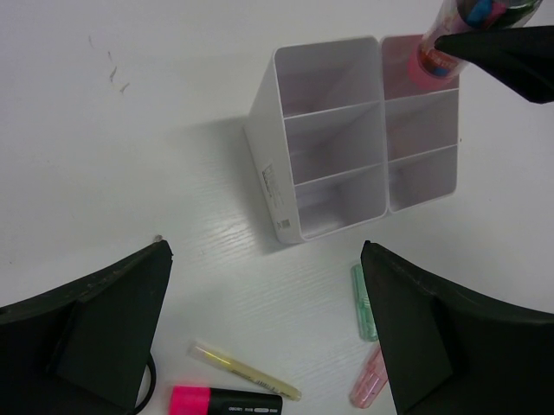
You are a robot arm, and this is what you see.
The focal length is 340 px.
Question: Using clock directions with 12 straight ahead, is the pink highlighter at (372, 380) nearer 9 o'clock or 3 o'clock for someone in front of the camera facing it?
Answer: 9 o'clock

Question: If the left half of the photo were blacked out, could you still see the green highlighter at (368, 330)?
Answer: yes

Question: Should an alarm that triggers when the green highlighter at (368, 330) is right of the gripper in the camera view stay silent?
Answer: no

